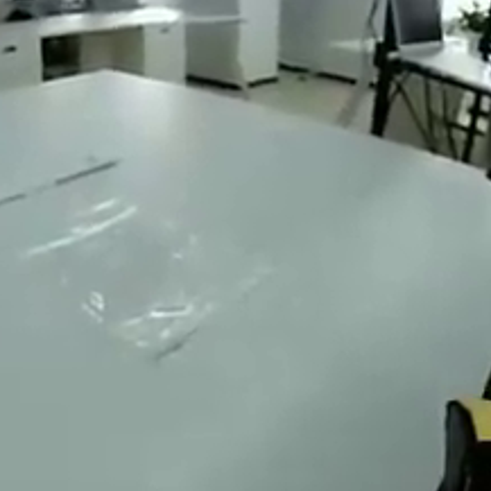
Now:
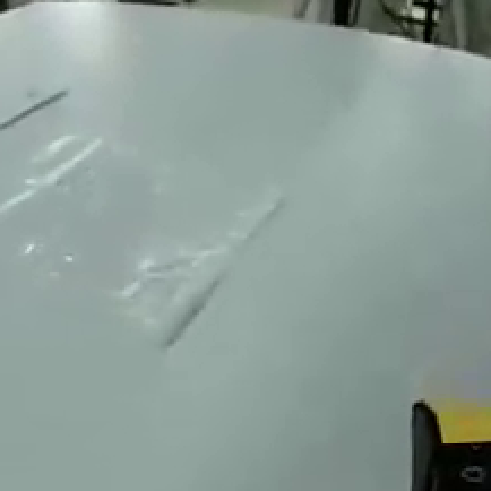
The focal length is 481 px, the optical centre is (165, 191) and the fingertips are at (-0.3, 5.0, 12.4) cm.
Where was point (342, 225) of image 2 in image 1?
[318, 300]
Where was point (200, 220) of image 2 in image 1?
[208, 279]
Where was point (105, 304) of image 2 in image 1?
[109, 332]
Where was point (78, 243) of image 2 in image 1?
[101, 284]
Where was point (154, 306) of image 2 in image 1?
[148, 336]
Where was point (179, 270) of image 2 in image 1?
[178, 313]
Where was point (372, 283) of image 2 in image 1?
[328, 346]
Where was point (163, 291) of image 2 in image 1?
[158, 326]
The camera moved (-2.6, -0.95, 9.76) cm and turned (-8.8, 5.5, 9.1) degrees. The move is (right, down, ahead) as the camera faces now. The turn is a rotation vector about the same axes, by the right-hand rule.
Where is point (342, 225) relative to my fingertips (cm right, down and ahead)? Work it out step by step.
In image 1: (318, 300)
Lens distortion: large, but it has little effect on this depth
Corrected for the turn = (318, 300) rotated by (8.8, -5.5, -9.1) degrees = (275, 202)
Disparity in x = 275 - 342 = -67 px
Pixels from centre = 275 - 165 = 110 px
Depth = (focal length * move right - pixels from centre * move ahead) / disparity = (481 * (-2.6) - 110 * 9.76) / (-67) = (-1250.6 - 1073.6) / (-67) = -2324.2 / (-67) = 34.7 cm
Right of the camera: about 13.4 cm
Down from the camera: about 2.5 cm
From the fingertips = (right, down, depth) - fingertips = (13.4, 2.5, 34.7) - (-0.3, 5.0, 12.4) = (13.7, -2.5, 22.3) cm
Between the fingers? no
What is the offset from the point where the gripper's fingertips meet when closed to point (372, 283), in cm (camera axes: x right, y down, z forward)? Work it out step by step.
In image 1: (328, 346)
Lens distortion: large, but it has little effect on this depth
Corrected for the turn = (328, 346) rotated by (8.8, -5.5, -9.1) degrees = (289, 243)
Disparity in x = 289 - 372 = -83 px
Pixels from centre = 289 - 165 = 124 px
Depth = (focal length * move right - pixels from centre * move ahead) / disparity = (481 * (-2.6) - 124 * 9.76) / (-83) = (-1250.6 - 1210.24) / (-83) = -2460.84 / (-83) = 29.6 cm
Right of the camera: about 13.8 cm
Down from the camera: about 6.1 cm
From the fingertips = (right, down, depth) - fingertips = (13.8, 6.1, 29.6) - (-0.3, 5.0, 12.4) = (14.1, 1.1, 17.2) cm
Between the fingers? no
